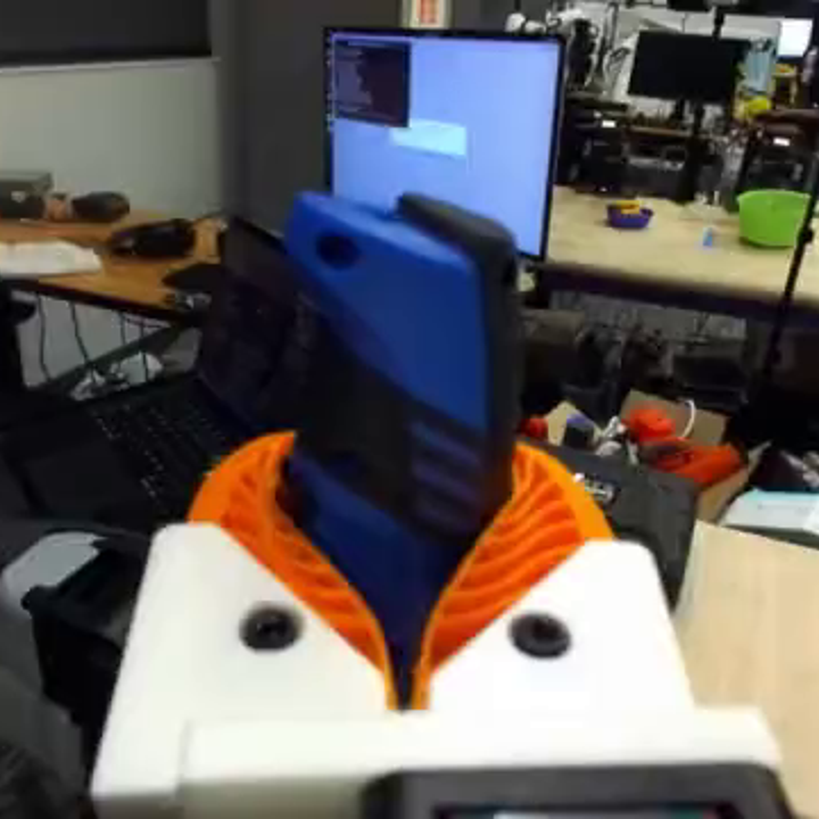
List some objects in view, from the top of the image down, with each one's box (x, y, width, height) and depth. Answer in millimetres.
computer monitor: [778, 18, 36, 41], 5059 mm
computer monitor: [325, 30, 239, 229], 1461 mm
computer monitor: [628, 32, 120, 73], 4846 mm
green bowl: [737, 189, 73, 59], 2285 mm
black laptop: [5, 218, 309, 317], 946 mm
black headphones: [107, 218, 89, 41], 1811 mm
orange power tool: [626, 407, 120, 82], 1121 mm

